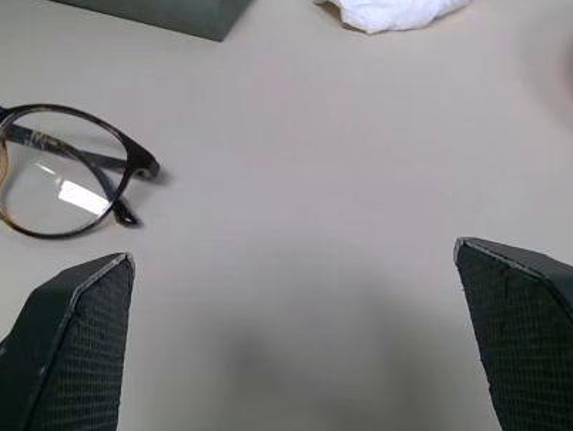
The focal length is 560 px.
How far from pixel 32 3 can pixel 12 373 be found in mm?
299

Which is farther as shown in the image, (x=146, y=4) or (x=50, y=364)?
(x=146, y=4)

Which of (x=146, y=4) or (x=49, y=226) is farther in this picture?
(x=146, y=4)

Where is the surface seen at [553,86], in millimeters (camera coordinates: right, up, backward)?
(131, 63, -289)

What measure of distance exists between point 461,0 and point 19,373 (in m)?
0.330

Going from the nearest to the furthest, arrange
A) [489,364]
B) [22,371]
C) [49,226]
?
[22,371], [489,364], [49,226]

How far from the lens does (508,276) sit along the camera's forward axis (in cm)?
8.6

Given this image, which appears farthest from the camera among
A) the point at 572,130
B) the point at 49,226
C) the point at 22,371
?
the point at 572,130

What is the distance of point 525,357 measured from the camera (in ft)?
0.264

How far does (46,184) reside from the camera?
0.683 ft

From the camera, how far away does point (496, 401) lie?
0.292 ft

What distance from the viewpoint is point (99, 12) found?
30.1cm

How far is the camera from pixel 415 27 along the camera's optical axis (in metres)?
0.318

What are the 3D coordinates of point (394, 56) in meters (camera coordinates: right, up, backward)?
(0.055, 0.082, -0.297)

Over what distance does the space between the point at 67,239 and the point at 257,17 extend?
0.179 metres

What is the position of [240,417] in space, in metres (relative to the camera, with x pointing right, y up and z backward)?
(-0.011, -0.049, -0.135)

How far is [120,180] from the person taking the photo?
0.213 meters

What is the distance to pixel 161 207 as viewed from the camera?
0.206 m

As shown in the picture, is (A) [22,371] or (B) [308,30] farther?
(B) [308,30]

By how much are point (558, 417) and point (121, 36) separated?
27.3 centimetres

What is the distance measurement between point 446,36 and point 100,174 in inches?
8.13

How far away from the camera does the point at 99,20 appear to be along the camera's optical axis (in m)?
0.296

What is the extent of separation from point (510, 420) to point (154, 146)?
0.589 feet
